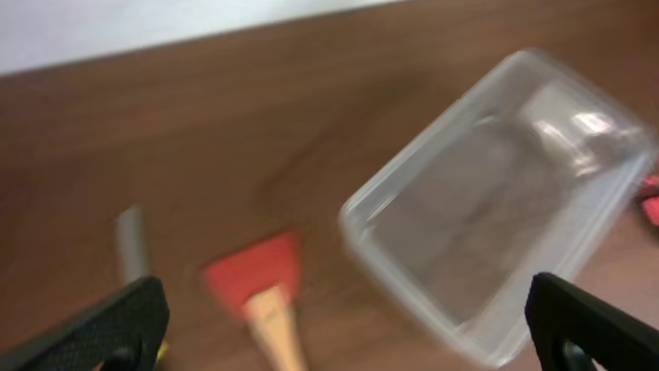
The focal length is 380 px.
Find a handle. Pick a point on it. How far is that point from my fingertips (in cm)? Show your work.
Where the fingertips would meet: at (346, 295), depth ≈ 9.5 cm
Handle: at (269, 311), depth ≈ 38.0 cm
Forward = object depth - fingertip depth = 38.0 - 9.5 = 28.5 cm
Right of the fingertips ≈ -8.0 cm
Down from the fingertips ≈ 11.7 cm
Straight-line distance = √(forward² + right² + down²) = √(28.5² + (-8.0)² + 11.7²) = 31.8 cm
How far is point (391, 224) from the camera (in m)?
0.441
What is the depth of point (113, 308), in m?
0.075
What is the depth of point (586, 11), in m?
0.643
